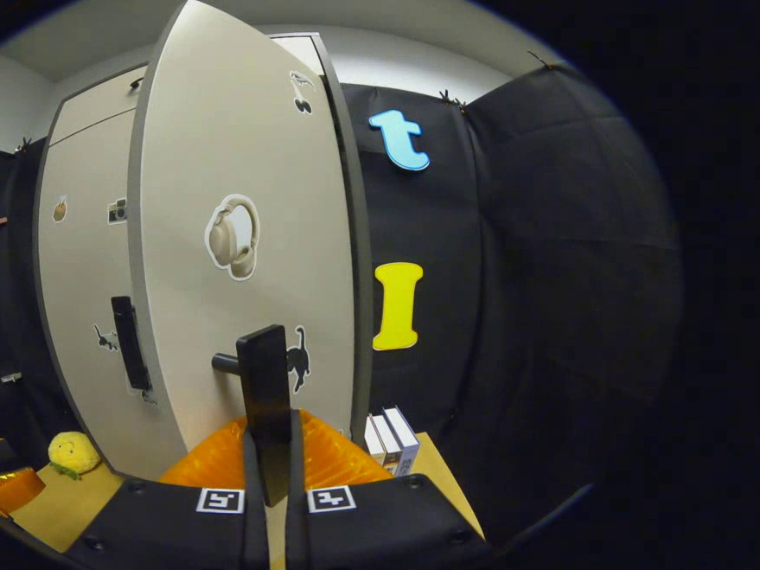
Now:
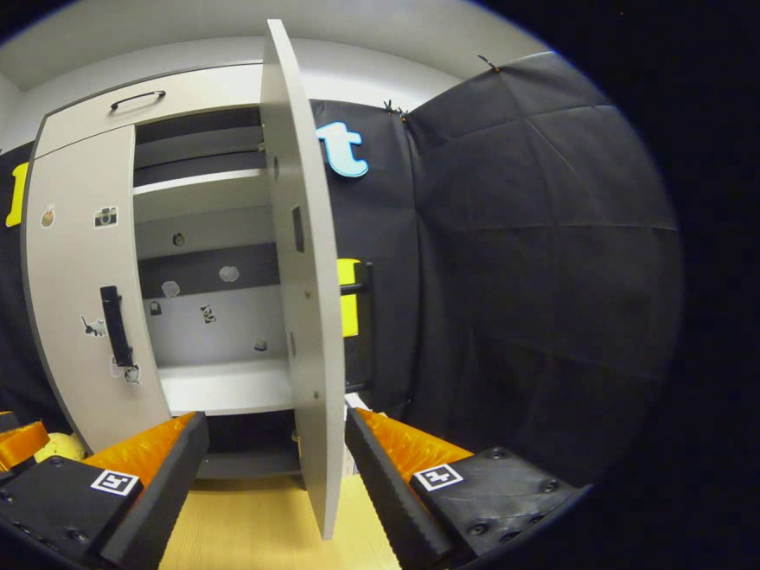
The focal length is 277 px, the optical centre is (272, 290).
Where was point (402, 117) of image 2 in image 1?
[461, 108]
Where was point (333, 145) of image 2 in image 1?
[390, 135]
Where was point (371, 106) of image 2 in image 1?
[427, 96]
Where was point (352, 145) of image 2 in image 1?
[411, 136]
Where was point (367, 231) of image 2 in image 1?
[426, 232]
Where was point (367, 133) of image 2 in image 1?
[425, 124]
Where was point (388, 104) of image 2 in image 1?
[445, 94]
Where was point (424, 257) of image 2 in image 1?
[486, 264]
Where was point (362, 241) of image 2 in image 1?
[422, 243]
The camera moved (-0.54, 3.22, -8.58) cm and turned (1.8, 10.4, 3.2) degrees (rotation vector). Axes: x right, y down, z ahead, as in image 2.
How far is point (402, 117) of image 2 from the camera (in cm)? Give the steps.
Match in image 1: (461, 108)
Lens distortion: too large to triangulate
Depth ≈ 89.2 cm
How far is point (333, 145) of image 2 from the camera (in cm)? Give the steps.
Match in image 1: (390, 135)
Lens distortion: too large to triangulate
Depth ≈ 86.6 cm
